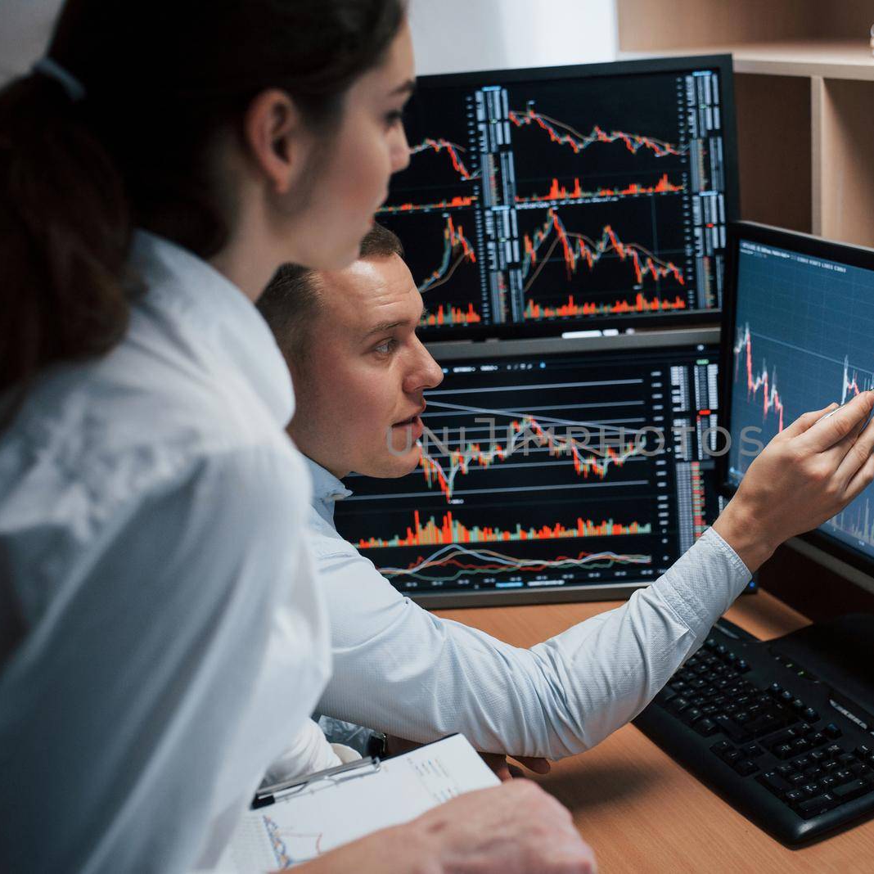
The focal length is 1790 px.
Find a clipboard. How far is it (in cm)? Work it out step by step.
Location: (313, 780)
Edges: (250, 802), (380, 760)
Size in the image = √((380 - 250)² + (802 - 760)²) = 137 px
True size ≈ 11.0 cm
Distance from the camera = focal length · true size / size in the image = 1790 · 11.0 / 137 = 143.7 cm
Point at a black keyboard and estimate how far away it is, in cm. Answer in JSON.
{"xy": [777, 738], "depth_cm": 161.7}
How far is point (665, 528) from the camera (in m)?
1.955
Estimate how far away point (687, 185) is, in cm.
187.4
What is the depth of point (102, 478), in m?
1.068
